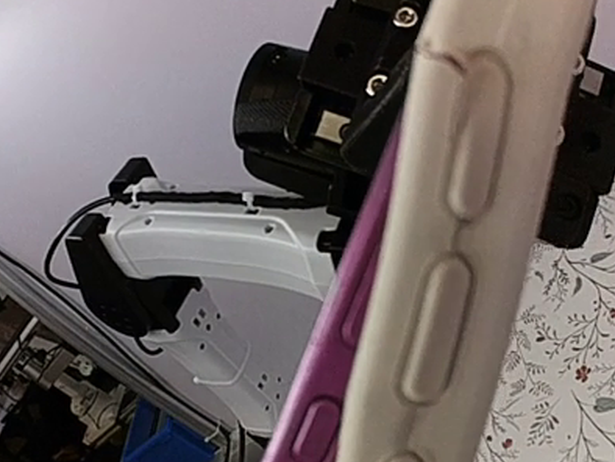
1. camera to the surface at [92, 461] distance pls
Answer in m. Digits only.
3.355
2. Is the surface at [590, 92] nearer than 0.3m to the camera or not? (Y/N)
Y.
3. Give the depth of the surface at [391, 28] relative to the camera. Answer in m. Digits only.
0.147
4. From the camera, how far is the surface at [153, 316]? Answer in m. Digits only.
0.412
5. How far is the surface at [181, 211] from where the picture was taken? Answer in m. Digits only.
0.338
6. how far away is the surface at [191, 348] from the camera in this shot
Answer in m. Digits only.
0.452
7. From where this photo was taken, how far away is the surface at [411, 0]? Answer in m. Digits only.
0.138
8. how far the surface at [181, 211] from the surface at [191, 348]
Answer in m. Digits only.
0.163
